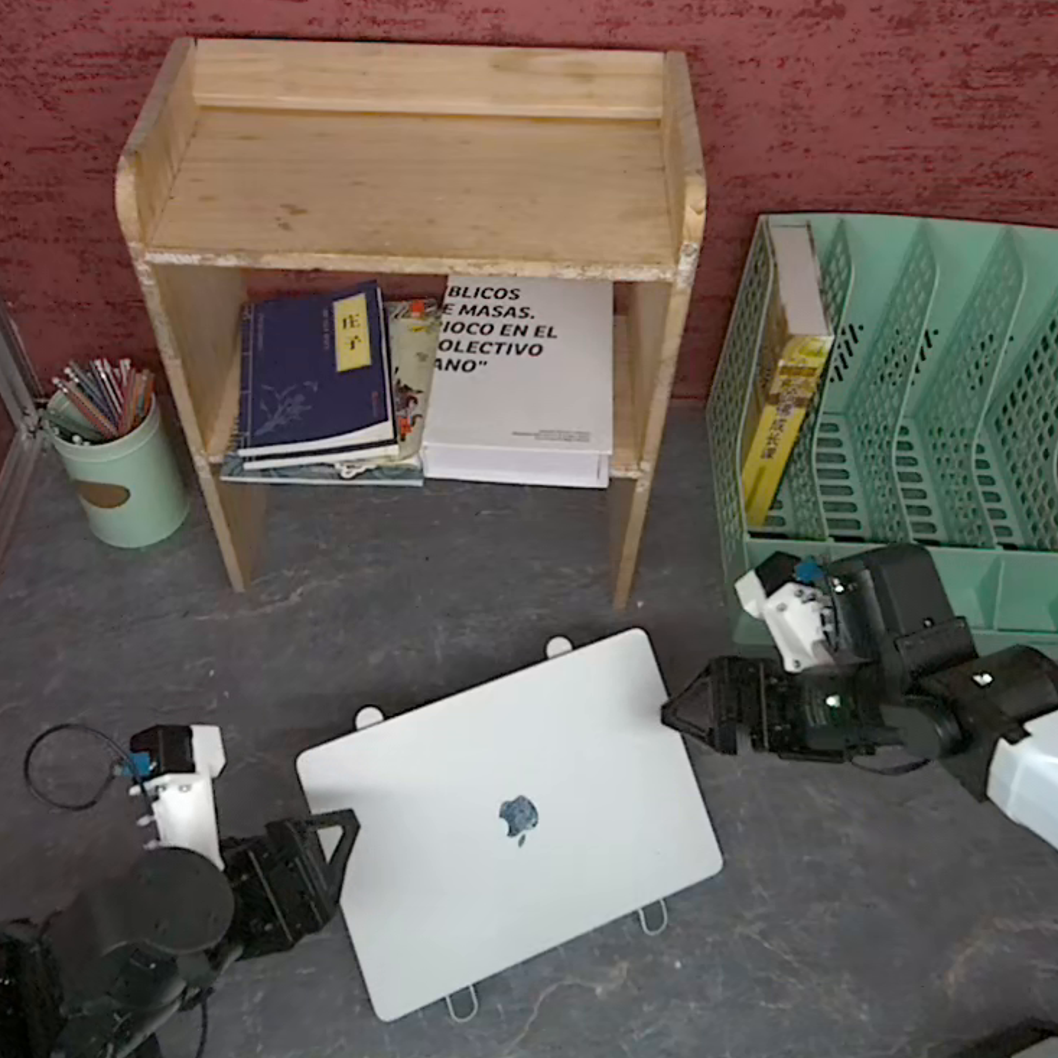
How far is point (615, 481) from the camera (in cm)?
88.3
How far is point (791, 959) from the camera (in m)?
0.84
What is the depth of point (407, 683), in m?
1.00
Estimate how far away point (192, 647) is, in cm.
102.5
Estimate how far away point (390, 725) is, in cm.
81.5
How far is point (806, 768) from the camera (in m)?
0.95
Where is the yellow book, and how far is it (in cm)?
(765, 484), 106.5 cm
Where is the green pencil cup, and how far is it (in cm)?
(143, 504), 106.7 cm
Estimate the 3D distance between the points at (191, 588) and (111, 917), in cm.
61.1
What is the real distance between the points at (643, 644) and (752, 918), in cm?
24.3
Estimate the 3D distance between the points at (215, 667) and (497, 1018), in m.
0.41
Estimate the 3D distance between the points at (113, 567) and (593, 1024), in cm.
64.1
